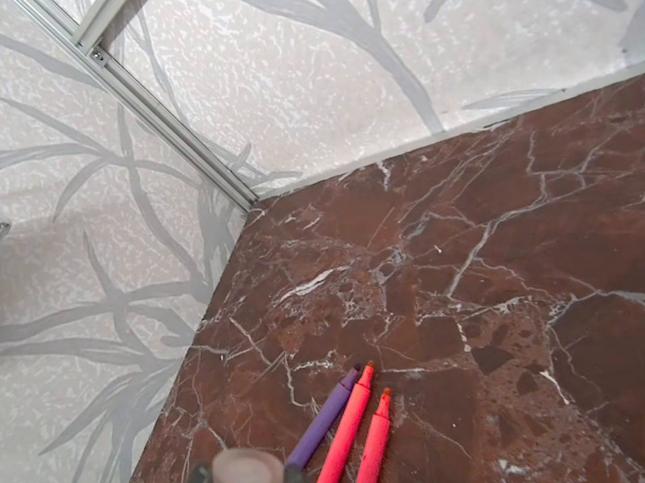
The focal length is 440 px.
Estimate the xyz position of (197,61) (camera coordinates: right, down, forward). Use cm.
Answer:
(-19.1, -25.5, 64.5)

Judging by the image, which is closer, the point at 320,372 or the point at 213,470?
the point at 213,470

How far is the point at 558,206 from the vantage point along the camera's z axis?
43.7 cm

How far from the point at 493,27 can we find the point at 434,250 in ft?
0.751

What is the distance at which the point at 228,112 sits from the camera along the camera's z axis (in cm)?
71.5

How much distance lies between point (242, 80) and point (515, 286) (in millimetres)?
451

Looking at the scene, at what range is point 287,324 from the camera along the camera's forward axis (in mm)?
570

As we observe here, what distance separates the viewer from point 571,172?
44.9cm

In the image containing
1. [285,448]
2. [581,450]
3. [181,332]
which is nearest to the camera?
[581,450]

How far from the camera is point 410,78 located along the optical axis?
580 millimetres

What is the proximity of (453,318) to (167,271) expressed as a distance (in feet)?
1.624

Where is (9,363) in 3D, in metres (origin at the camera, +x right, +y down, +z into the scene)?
(-0.431, 0.160, 0.551)

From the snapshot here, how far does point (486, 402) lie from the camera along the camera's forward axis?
375 millimetres

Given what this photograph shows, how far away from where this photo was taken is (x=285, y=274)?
2.094ft

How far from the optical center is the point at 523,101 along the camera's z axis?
54.9cm

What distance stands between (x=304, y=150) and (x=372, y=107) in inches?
5.68

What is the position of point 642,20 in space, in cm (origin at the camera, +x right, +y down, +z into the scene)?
(28.5, -19.1, 46.8)

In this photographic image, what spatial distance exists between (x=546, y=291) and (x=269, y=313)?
332 mm

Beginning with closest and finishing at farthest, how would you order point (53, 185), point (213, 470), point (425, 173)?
point (213, 470)
point (425, 173)
point (53, 185)

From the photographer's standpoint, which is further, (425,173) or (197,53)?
(197,53)

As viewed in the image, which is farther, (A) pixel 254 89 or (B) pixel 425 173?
(A) pixel 254 89

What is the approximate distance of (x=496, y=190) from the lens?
0.489 m

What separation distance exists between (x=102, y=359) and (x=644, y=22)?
74.8 cm
